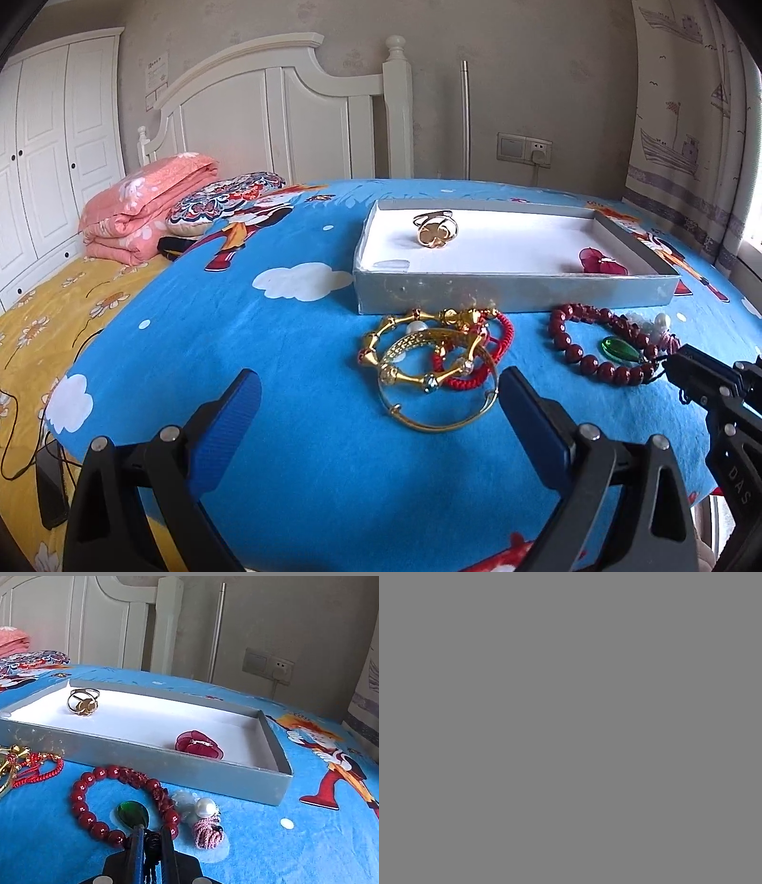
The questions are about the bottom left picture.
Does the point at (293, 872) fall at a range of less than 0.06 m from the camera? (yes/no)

No

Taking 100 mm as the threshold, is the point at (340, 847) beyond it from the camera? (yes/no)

Yes

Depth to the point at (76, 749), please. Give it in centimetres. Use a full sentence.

In this image, the depth of the point at (76, 749) is roughly 20 cm.

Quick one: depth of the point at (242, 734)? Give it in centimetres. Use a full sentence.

The distance from the camera to the point at (242, 734) is 33 cm.

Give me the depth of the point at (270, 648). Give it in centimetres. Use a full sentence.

Seen from the camera, the point at (270, 648) lies at a depth of 83 cm.

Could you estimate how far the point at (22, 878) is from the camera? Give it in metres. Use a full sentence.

In camera coordinates, the point at (22, 878) has a depth of 0.09 m.

